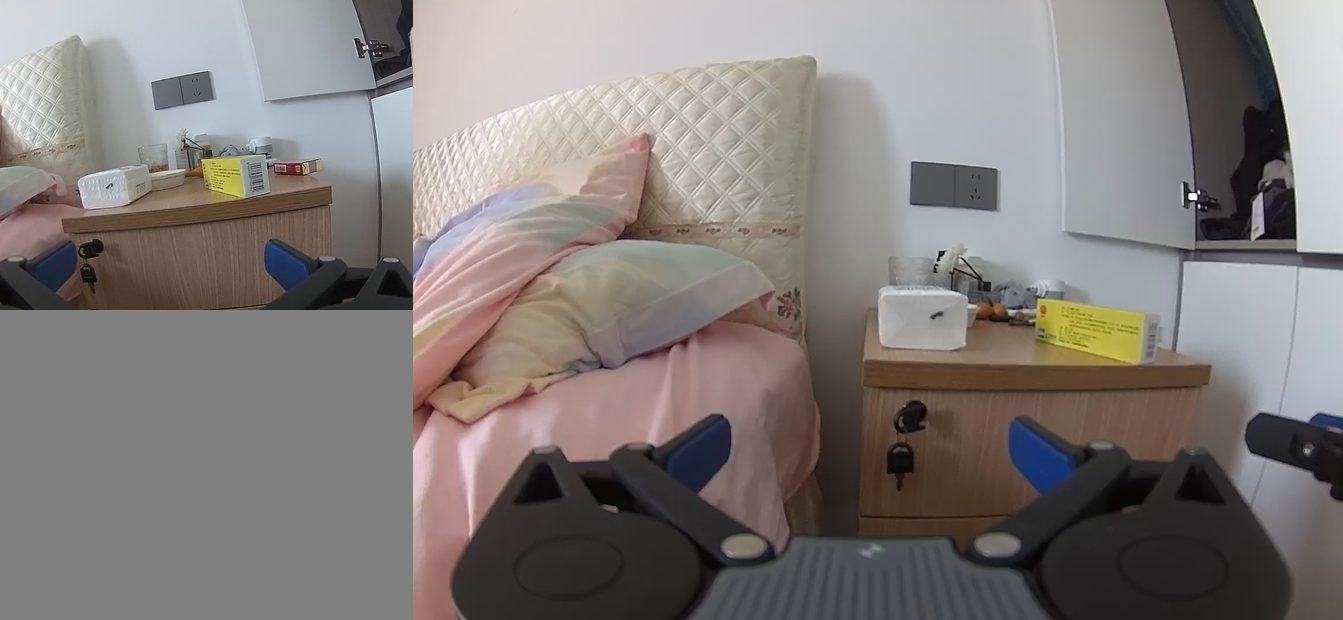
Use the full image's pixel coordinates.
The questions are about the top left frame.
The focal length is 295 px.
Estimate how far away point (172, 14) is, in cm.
80.1
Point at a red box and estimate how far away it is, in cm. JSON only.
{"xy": [298, 166], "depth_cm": 48.2}
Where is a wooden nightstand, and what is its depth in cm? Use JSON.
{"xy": [205, 204], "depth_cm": 38.8}
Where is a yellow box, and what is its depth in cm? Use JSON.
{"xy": [234, 176], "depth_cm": 38.8}
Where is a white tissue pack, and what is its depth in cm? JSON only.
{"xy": [115, 188], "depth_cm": 46.4}
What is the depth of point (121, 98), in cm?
86.4
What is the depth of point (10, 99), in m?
0.805
